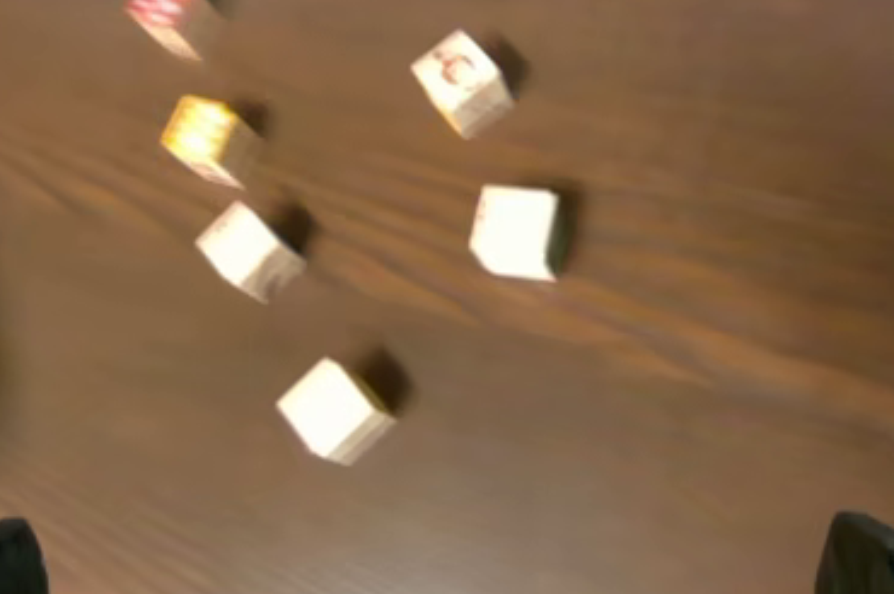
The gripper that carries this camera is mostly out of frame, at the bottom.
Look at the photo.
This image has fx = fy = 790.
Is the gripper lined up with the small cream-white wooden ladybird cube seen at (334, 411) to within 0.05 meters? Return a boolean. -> false
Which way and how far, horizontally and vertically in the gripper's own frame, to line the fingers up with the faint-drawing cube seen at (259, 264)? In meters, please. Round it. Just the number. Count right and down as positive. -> [-0.08, 0.07]
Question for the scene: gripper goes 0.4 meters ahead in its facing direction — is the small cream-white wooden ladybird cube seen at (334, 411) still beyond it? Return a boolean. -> false
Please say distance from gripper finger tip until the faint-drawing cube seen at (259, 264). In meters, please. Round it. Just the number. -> 0.29
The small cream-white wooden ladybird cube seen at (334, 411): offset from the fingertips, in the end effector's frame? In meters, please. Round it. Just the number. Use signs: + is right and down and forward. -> [-0.04, 0.11, 0.21]
